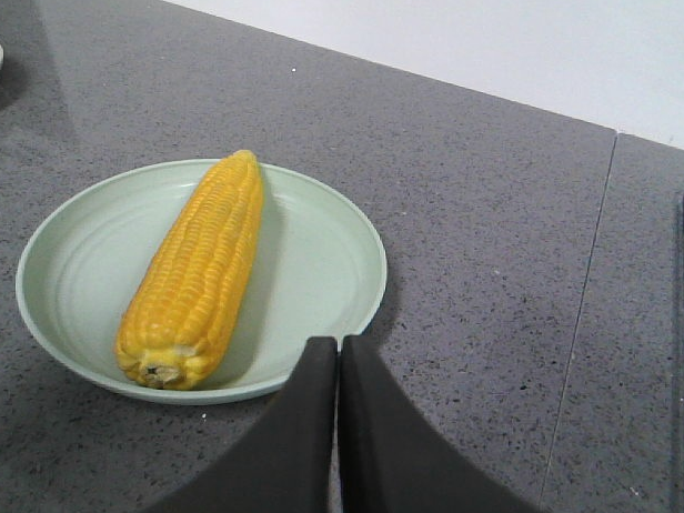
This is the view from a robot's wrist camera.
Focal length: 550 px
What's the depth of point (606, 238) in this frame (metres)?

0.379 m.

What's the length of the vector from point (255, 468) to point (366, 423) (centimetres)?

1.9 cm.

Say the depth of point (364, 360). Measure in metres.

0.103 m.

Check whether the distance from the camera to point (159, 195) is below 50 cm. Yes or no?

Yes.

